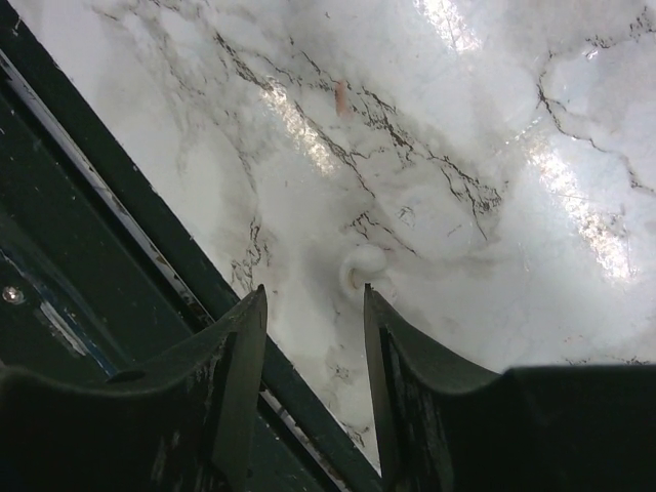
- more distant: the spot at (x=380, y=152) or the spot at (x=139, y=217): the spot at (x=139, y=217)
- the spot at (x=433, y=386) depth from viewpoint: 0.06 meters
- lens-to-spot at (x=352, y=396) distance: 0.19 meters
